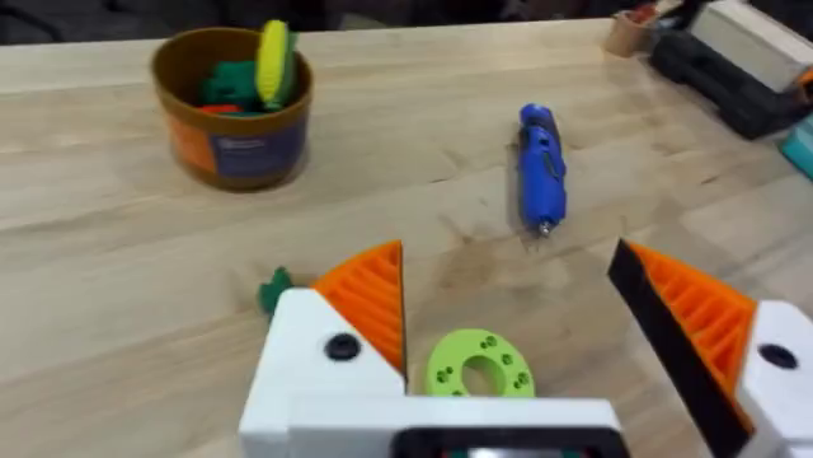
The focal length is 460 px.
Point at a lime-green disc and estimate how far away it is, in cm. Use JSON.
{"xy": [475, 349], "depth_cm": 38.5}
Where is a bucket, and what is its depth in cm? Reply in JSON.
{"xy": [238, 152], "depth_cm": 42.7}
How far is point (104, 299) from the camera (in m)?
0.366
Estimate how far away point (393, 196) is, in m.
0.501
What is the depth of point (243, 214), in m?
0.445
